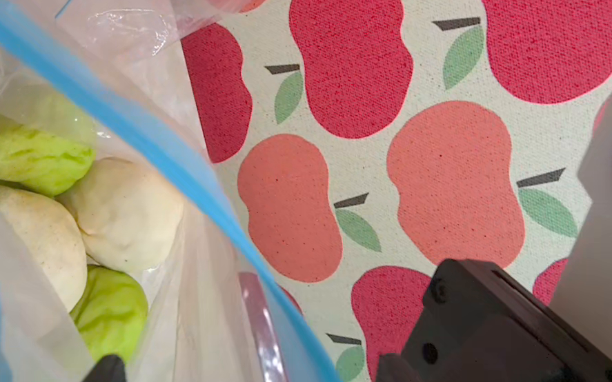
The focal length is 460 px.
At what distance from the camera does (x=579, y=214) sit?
20.53 inches

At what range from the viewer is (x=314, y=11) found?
53.1cm

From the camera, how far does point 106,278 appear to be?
0.31 metres

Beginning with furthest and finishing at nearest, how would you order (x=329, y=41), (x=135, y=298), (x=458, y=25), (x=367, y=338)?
1. (x=367, y=338)
2. (x=329, y=41)
3. (x=458, y=25)
4. (x=135, y=298)

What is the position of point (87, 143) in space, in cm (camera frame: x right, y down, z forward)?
(-14.4, -2.9, 29.0)

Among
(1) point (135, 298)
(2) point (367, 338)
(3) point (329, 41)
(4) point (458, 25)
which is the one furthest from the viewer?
(2) point (367, 338)

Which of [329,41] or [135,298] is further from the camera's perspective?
[329,41]

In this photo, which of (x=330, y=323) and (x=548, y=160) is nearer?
(x=548, y=160)

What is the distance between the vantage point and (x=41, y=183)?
0.28 meters

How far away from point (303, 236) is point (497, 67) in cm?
29.8

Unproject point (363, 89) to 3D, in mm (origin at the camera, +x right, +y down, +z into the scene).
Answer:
(65, -114, 543)

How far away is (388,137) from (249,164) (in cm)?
18.4

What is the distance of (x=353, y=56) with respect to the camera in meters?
0.54

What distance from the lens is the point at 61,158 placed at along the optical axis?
0.28 metres

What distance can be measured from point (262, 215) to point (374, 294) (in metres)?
0.17

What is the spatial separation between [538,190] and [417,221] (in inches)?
5.06

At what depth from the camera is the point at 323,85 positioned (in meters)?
0.55

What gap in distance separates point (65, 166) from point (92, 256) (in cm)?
6.2

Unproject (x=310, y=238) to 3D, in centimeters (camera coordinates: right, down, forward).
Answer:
(0.2, 5.4, 62.2)

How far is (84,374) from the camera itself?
0.28m

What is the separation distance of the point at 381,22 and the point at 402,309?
1.074 ft

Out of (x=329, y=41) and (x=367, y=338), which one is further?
(x=367, y=338)

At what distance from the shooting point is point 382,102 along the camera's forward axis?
541 mm
